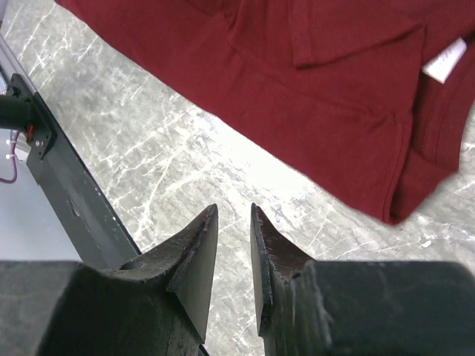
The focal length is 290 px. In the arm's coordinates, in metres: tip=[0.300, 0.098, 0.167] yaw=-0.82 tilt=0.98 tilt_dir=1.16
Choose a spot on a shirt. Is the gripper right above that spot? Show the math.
Shirt: pixel (297, 89)
Spot straight below the gripper: (320, 194)
Error right in the picture ≈ -0.020 m
Error up in the picture ≈ 0.102 m
Picture right, in the arm's axes = (cos(yaw), sin(yaw)) = (cos(-0.82), sin(-0.82)) = (0.682, -0.731)
Picture up, in the arm's axes = (-sin(yaw), cos(yaw)) = (0.731, 0.682)
Move = error right × picture right + error up × picture up = -0.020 × (0.682, -0.731) + 0.102 × (0.731, 0.682) = (0.061, 0.084) m
New position = tip + move = (0.300, 0.098) + (0.061, 0.084) = (0.361, 0.182) m
Distance to move = √(0.061² + 0.084²) = 0.104 m
Lined up (within 0.02 m)? 0.104 ≥ 0.02, so no
